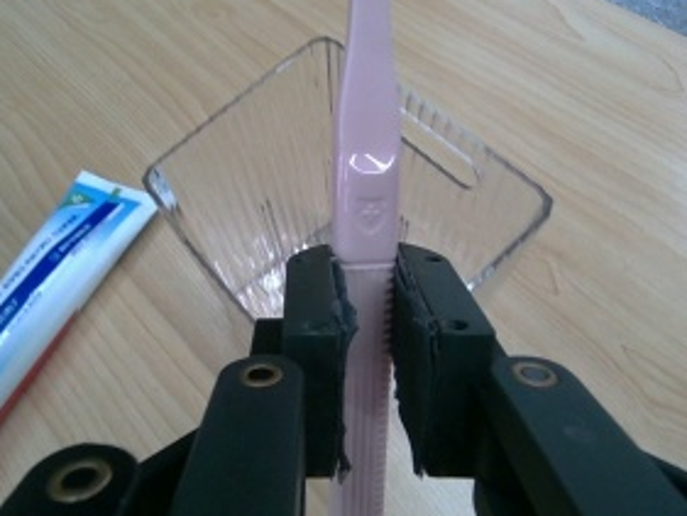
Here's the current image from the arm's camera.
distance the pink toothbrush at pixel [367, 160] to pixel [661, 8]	151.1 centimeters
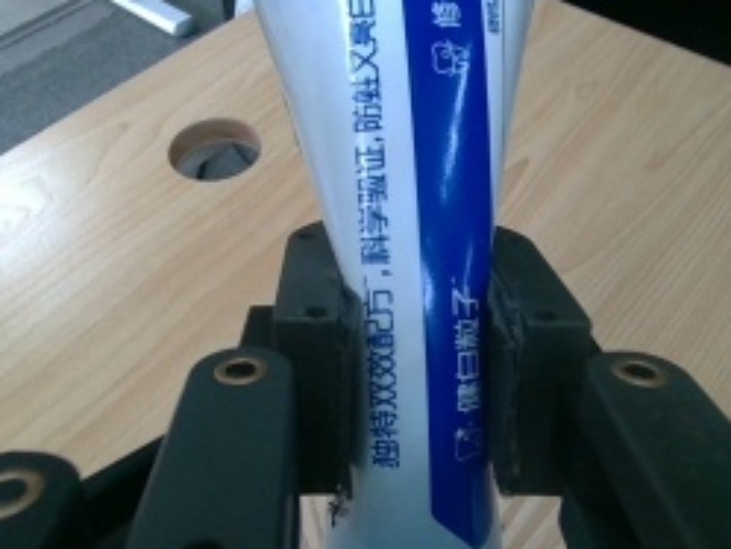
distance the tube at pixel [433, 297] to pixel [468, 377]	1.2 centimeters
